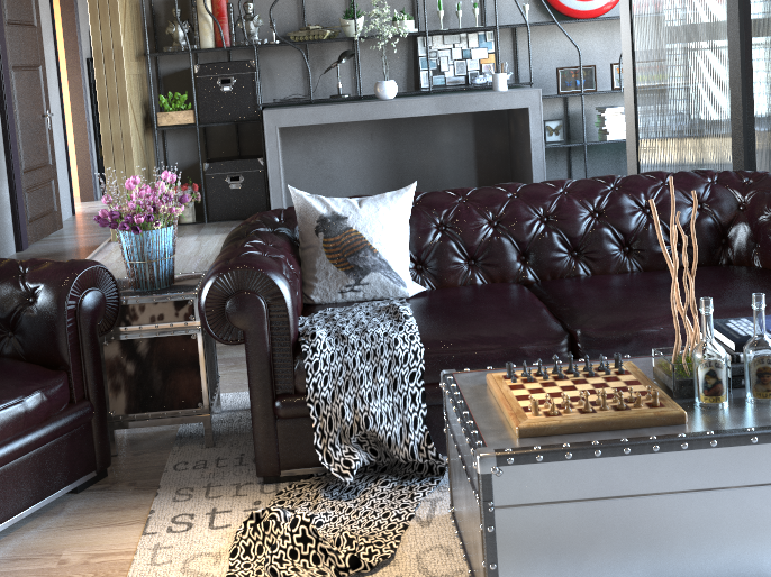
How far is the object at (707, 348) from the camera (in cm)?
257.8
